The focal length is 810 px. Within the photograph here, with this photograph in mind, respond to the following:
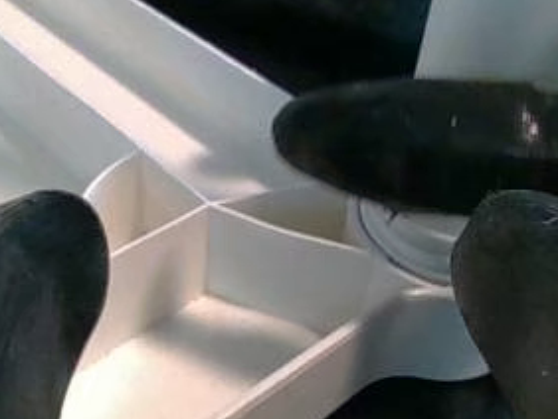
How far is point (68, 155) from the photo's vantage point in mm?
239

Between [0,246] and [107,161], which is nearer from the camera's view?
[0,246]

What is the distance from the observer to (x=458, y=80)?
0.547 ft

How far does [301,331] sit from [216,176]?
0.224 feet

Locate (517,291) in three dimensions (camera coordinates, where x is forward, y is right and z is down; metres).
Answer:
(0.091, 0.026, 0.009)

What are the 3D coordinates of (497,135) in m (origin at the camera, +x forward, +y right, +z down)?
(0.158, 0.042, -0.014)

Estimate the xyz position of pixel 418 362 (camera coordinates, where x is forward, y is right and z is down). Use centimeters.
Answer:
(20.7, 3.5, 3.9)

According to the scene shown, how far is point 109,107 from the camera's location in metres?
0.27

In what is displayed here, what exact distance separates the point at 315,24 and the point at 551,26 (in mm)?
155

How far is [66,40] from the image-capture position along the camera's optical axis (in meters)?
0.29

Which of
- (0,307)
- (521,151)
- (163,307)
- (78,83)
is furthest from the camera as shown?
(78,83)

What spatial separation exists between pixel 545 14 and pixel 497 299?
3.25 inches

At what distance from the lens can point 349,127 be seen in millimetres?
166

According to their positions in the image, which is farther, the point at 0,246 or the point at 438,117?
the point at 438,117

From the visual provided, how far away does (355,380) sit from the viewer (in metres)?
0.20

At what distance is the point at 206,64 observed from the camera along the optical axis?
0.26 meters

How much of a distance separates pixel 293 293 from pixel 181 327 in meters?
0.03

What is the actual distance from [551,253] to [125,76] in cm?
21.7

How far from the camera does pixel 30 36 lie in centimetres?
29.5

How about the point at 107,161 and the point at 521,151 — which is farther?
the point at 107,161

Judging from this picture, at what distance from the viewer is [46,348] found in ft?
0.27

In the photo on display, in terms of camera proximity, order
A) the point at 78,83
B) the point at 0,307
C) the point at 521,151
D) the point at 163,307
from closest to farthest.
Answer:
the point at 0,307, the point at 521,151, the point at 163,307, the point at 78,83

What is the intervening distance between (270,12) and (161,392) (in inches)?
7.11
